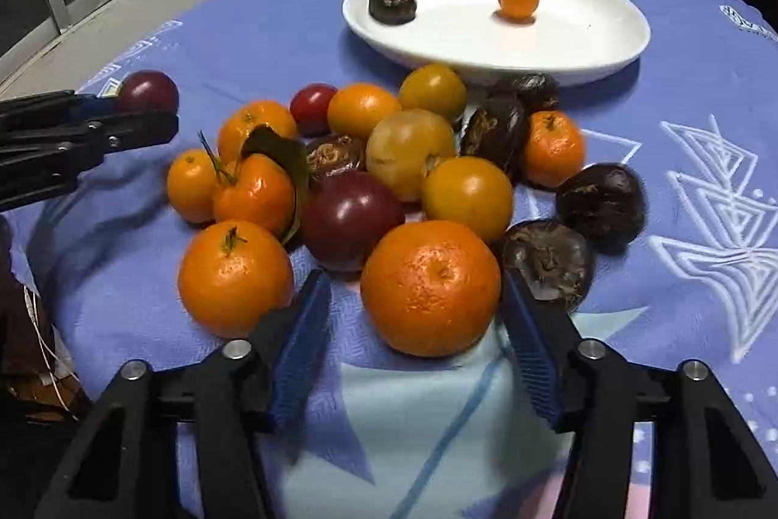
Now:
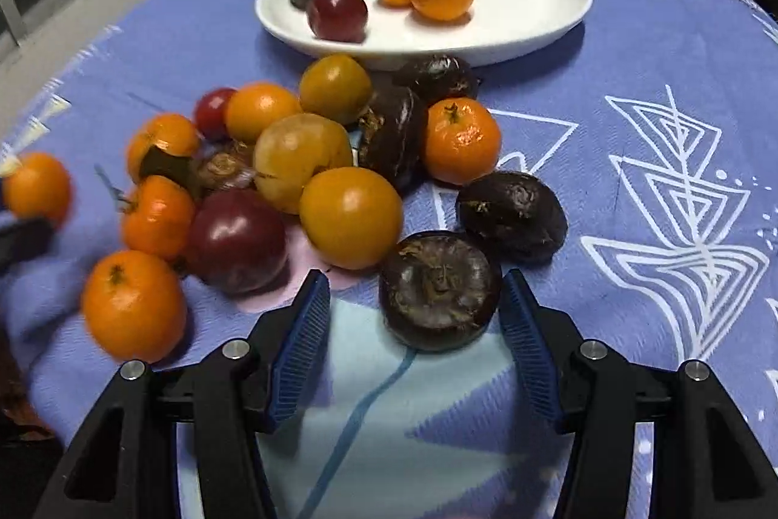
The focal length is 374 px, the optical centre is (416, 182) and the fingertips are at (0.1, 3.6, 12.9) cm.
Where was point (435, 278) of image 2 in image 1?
[542, 257]
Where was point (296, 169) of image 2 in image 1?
[412, 157]
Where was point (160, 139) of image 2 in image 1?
[265, 121]
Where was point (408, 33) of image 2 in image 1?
[488, 52]
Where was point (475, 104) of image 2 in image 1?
[566, 118]
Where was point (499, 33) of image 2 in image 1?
[567, 59]
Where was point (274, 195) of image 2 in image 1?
[391, 180]
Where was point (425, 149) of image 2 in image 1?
[525, 152]
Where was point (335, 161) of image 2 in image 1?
[448, 154]
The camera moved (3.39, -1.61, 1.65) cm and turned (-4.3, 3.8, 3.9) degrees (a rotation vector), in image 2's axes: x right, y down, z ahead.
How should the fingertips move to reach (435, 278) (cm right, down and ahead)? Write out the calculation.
Same point in image 1: (542, 257)
Lens distortion: too large to triangulate
Depth by eye ≈ 11.6 cm
Right of the camera = (x − centre x) × depth ÷ focal length = (435 − 416) × 11.6 ÷ 374 = 0.6 cm
Down from the camera = (y − centre y) × depth ÷ focal length = (278 − 182) × 11.6 ÷ 374 = 3.0 cm
From the fingertips = (right, down, depth) − fingertips = (0.6, 3.0, 11.6) − (0.1, 3.6, 12.9) = (0.5, -0.6, -1.3) cm
Would closing now pinch that exact spot? yes
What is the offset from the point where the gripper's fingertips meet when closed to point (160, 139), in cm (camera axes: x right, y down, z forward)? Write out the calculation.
Same point in image 1: (265, 121)
Lens distortion: too large to triangulate
Depth by eye ≈ 15.2 cm
Right of the camera ≈ -12.6 cm
Down from the camera ≈ -2.1 cm
From the fingertips = (right, down, depth) − fingertips = (-12.6, -2.1, 15.2) − (0.1, 3.6, 12.9) = (-12.7, -5.7, 2.3) cm
Would closing now pinch that exact spot? no
